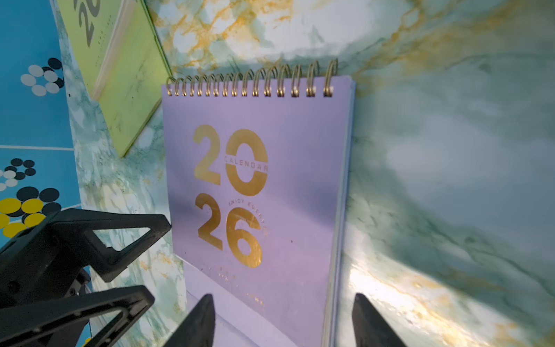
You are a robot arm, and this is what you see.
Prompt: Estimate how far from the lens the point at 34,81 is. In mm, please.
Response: 398 millimetres

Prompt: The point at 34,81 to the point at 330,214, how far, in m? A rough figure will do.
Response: 0.55 metres

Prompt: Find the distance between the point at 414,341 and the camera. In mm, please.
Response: 107 millimetres

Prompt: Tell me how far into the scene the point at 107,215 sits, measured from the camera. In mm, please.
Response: 186 millimetres

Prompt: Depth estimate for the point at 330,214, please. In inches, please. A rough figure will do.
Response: 4 inches

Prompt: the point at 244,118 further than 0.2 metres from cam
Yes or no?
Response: No

